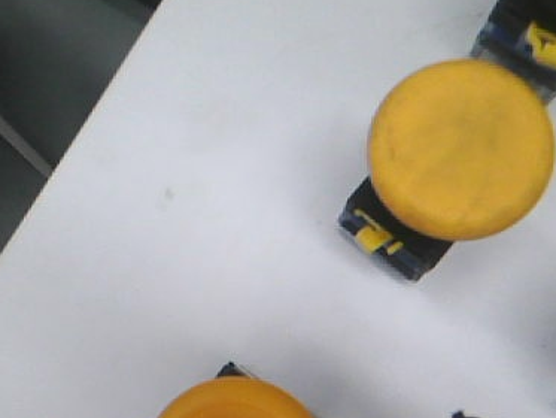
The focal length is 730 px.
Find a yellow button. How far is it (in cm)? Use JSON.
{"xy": [461, 151], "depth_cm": 15.1}
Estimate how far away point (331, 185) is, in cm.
23.0
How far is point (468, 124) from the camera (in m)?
0.152
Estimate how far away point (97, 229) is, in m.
0.232
